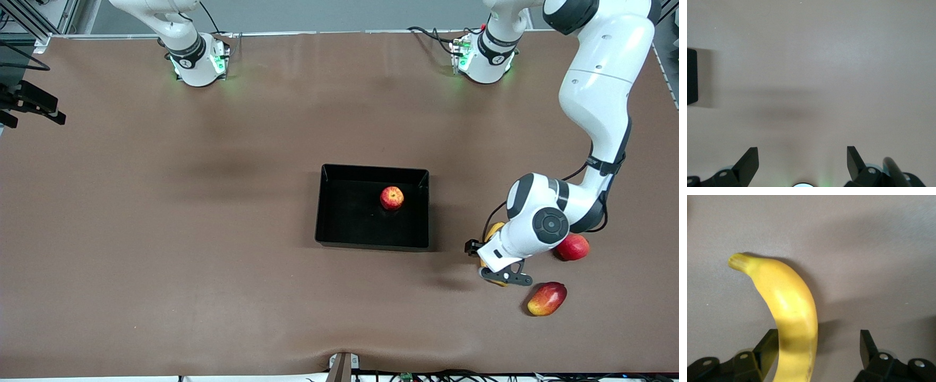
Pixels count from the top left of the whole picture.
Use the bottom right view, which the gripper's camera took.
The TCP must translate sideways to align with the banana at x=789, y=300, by 2 cm to the left.
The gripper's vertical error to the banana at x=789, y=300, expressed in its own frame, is 4 cm up.
